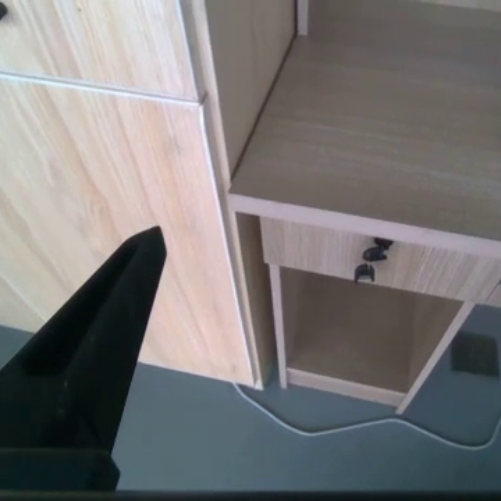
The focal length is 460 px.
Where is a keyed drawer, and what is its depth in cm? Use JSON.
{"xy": [429, 270], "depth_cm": 54.8}
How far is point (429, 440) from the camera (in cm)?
103.7
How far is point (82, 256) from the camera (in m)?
0.69
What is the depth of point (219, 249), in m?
0.59
